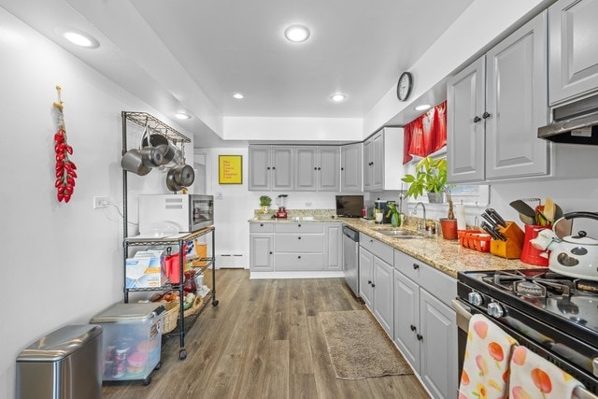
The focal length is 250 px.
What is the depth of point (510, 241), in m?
1.510
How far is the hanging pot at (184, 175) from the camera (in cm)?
268.4
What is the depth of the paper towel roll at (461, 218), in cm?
210.5
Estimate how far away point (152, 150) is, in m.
2.060
